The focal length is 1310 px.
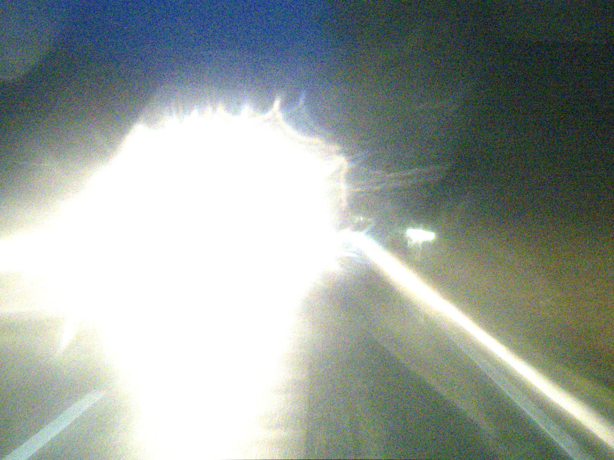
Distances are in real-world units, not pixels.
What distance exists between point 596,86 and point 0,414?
22.4 m

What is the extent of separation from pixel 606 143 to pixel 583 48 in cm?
310

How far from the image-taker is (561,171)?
3918cm

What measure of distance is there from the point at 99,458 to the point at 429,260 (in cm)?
2628

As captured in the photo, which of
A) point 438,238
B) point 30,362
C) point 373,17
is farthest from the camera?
point 373,17

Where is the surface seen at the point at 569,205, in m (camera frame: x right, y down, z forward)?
(6.86, -0.64, 34.28)

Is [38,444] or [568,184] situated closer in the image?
[38,444]

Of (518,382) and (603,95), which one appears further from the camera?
(603,95)

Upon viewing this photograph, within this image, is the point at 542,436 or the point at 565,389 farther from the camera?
the point at 565,389

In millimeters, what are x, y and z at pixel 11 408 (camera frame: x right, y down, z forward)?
(-2319, 1391, 10354)

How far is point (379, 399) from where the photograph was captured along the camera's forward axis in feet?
37.1

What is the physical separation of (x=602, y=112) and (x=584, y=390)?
67.8 ft

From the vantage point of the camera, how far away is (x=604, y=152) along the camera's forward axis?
101 feet

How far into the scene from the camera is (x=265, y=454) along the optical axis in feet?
27.9

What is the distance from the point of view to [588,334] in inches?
628

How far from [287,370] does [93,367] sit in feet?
6.36

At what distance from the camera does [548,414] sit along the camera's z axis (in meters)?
9.95

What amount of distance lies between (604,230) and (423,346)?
9.73m

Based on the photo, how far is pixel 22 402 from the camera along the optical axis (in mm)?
10734

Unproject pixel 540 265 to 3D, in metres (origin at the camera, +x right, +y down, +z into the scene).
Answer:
(4.50, 0.68, 25.29)

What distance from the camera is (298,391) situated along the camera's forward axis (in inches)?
454

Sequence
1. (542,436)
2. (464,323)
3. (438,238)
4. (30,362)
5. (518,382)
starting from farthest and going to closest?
(438,238) → (464,323) → (30,362) → (518,382) → (542,436)

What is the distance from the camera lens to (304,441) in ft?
30.1
